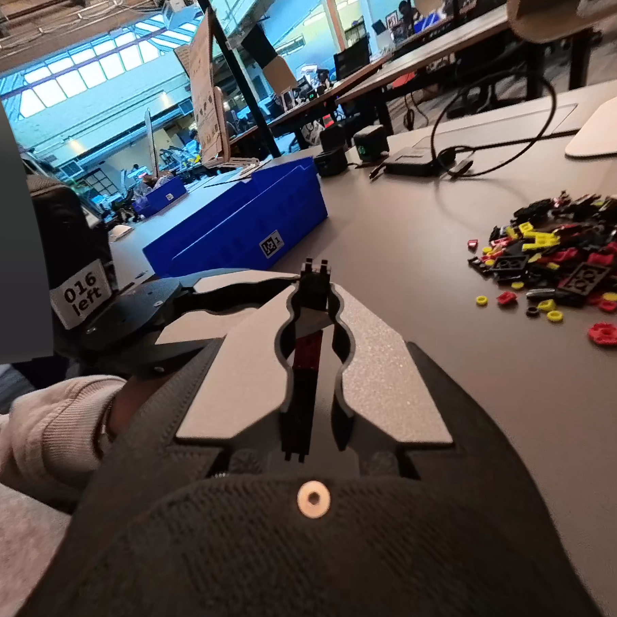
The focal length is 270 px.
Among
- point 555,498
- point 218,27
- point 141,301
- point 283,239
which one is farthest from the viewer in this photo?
point 218,27

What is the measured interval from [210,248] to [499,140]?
47.0cm

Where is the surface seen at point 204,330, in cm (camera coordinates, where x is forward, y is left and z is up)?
(15.3, 5.7, -1.2)

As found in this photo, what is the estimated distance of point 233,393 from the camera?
0.246 ft

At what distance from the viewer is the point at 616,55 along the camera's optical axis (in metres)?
2.168

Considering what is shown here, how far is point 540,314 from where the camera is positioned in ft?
0.635

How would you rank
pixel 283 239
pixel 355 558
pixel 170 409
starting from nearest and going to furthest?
pixel 355 558 < pixel 170 409 < pixel 283 239

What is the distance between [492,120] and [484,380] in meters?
0.546

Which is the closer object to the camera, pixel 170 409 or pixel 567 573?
pixel 567 573

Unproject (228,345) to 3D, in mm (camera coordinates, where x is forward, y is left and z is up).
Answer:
(91, 26, -12)

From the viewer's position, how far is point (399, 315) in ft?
0.835

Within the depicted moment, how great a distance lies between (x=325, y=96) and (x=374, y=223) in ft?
7.142

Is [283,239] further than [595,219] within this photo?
Yes

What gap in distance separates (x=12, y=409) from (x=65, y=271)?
15.5 centimetres

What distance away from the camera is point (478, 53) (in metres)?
1.325

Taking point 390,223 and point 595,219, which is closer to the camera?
point 595,219

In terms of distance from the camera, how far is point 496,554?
4.2cm

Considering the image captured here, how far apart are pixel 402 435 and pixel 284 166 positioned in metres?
0.544

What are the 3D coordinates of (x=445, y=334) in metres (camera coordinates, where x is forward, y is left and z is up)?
(0.217, -0.111, -0.021)

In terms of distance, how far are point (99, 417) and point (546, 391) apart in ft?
0.976

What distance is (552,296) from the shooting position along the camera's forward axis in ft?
0.631

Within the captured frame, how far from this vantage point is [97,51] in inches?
188.42

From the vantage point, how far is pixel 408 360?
0.085 metres
